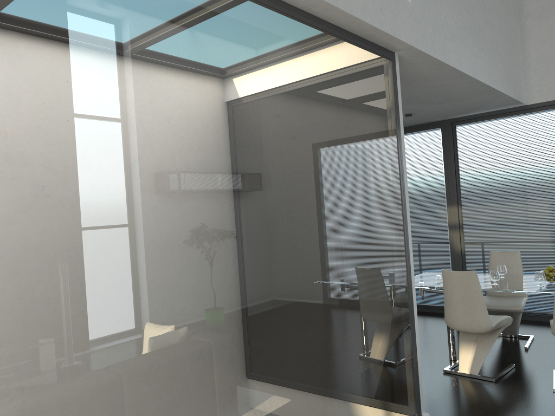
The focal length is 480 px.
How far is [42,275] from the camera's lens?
1508 mm

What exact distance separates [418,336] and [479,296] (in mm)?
965

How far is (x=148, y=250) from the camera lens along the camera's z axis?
1.82 meters

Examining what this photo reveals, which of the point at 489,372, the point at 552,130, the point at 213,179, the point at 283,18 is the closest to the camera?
the point at 213,179

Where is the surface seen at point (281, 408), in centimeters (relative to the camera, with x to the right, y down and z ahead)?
(2, 98, 234)

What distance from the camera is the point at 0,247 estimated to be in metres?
1.42

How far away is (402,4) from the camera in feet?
11.0

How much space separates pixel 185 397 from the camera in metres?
1.90

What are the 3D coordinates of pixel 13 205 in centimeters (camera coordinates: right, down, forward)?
(-80, -1, 146)

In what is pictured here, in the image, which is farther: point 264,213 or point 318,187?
point 318,187

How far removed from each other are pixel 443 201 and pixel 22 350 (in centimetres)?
613

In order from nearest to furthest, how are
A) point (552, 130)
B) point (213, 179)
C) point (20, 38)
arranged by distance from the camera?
point (20, 38) → point (213, 179) → point (552, 130)

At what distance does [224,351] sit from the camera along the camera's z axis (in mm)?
2079

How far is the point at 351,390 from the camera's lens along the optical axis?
283cm

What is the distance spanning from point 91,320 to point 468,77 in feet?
13.2

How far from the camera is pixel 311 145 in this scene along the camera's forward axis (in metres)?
2.67

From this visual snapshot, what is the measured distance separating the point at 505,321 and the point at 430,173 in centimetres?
289

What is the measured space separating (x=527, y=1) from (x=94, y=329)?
642cm

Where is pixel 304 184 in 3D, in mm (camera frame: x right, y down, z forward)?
(148, -127, 2597)

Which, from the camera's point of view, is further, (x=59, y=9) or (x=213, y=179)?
(x=213, y=179)

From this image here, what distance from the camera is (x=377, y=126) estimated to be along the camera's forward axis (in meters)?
3.27

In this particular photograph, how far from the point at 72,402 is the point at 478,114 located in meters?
6.14

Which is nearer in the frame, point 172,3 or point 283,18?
point 172,3
